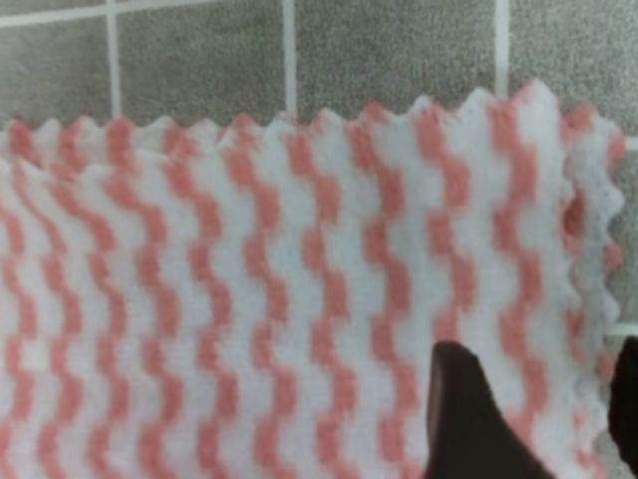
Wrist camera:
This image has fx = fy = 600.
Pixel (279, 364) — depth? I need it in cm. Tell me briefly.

Close to 14.4 centimeters.

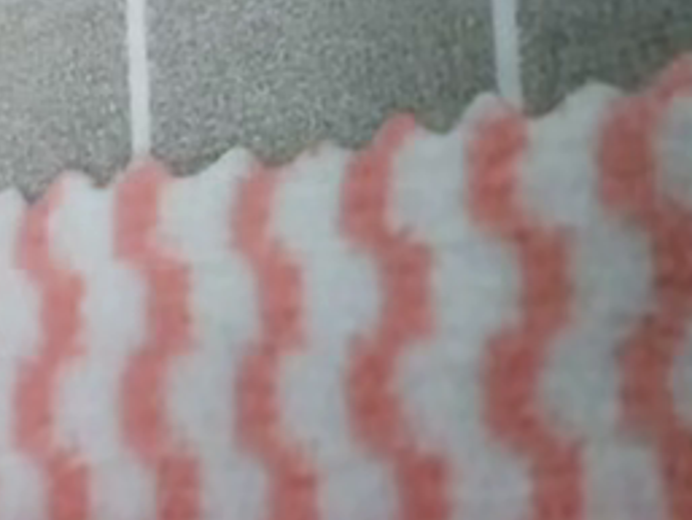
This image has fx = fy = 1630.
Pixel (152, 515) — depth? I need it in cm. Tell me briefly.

Close to 17.7 centimeters.

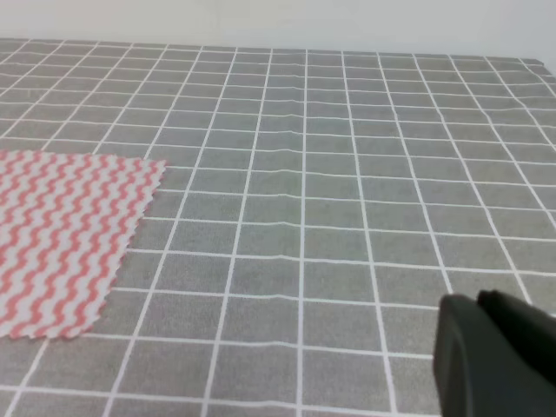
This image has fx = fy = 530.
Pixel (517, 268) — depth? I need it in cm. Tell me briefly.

Close to 33.0 centimeters.

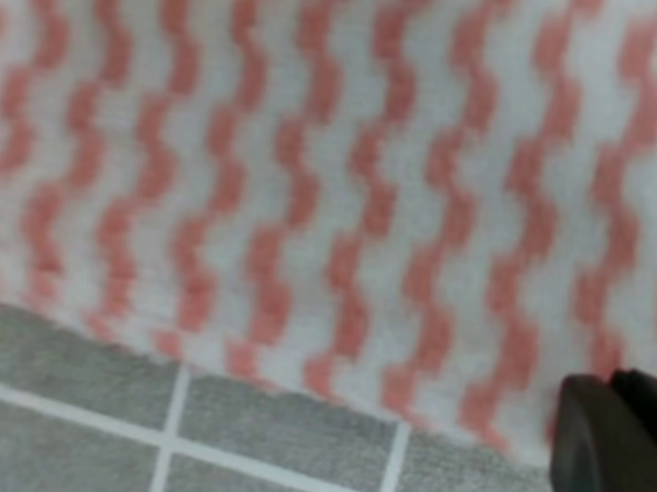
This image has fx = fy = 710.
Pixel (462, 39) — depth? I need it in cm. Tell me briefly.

Close to 13.1 centimeters.

